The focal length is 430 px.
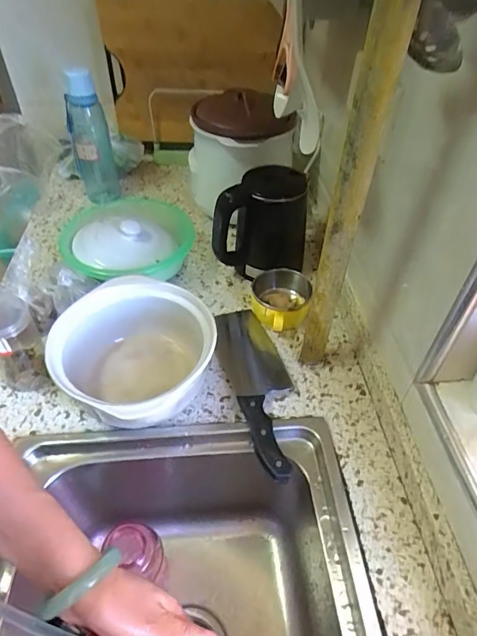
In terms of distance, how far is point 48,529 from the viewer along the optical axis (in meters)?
0.318

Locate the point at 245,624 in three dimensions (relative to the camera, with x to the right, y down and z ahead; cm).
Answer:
(1.0, 42.4, 58.9)

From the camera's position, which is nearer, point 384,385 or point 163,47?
point 384,385

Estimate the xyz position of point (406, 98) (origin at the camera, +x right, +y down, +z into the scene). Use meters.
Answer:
(0.182, -0.238, 0.462)

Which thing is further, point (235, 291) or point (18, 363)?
point (235, 291)

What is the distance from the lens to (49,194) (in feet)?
3.183

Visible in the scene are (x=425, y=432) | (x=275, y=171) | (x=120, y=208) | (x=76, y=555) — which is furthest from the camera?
(x=120, y=208)

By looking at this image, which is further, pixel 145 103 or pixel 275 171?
pixel 145 103

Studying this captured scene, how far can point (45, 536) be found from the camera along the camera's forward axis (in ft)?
1.036

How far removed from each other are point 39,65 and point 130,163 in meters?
0.341

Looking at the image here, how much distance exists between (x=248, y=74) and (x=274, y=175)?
369 millimetres

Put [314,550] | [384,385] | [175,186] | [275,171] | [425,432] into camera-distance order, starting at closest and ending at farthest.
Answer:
[425,432]
[384,385]
[314,550]
[275,171]
[175,186]

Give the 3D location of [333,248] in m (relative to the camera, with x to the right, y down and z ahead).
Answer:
(0.104, -0.076, 0.465)

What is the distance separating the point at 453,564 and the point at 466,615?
1.62 inches

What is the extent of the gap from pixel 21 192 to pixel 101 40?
0.375 metres

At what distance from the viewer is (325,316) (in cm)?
56.2

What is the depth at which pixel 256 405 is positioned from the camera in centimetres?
55.4

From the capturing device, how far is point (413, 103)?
18.17 inches

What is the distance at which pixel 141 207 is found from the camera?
0.823 m

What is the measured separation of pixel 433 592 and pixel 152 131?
102.2 centimetres

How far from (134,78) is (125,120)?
101 mm

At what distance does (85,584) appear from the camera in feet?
1.009

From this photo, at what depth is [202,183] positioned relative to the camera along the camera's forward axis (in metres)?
0.834
